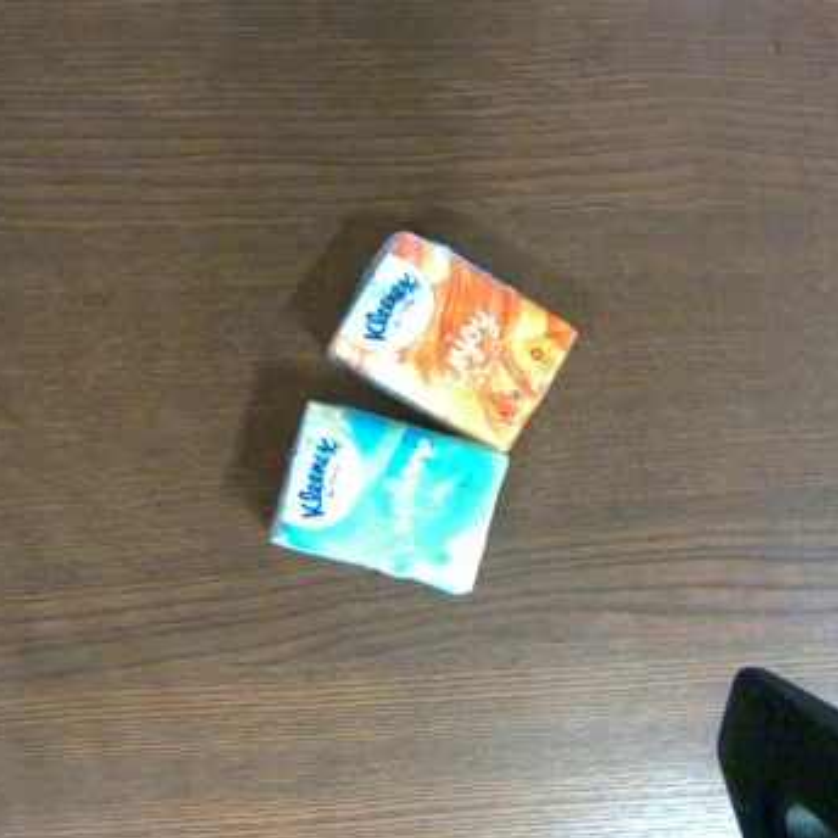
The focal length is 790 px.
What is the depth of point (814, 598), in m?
0.313
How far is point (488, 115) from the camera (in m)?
0.312
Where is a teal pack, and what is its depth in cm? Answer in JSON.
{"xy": [393, 485], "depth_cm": 27.3}
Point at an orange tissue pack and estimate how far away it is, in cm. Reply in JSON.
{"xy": [459, 344], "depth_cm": 28.2}
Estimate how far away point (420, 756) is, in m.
0.301
